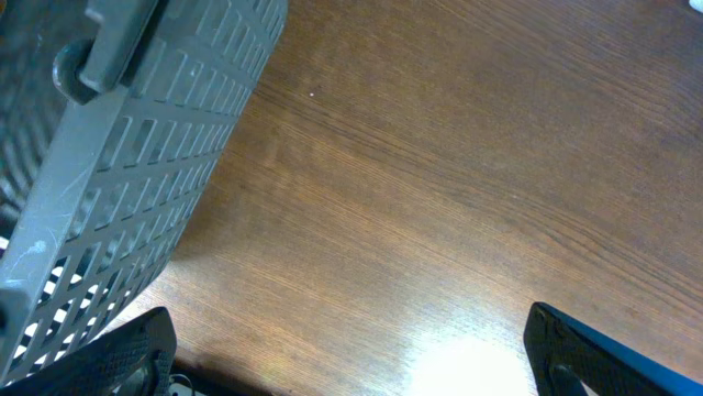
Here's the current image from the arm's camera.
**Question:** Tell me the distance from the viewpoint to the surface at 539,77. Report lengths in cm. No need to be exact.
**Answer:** It's about 38 centimetres away.

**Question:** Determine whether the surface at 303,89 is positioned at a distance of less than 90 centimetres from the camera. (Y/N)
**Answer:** Y

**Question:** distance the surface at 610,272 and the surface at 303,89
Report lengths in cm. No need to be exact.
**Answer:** They're about 40 centimetres apart.

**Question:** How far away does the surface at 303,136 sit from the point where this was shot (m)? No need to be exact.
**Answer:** The camera is 0.39 metres from the surface at 303,136.

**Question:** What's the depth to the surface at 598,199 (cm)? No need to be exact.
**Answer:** Its depth is about 39 centimetres.

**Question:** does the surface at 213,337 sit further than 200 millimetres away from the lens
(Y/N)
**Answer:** Y

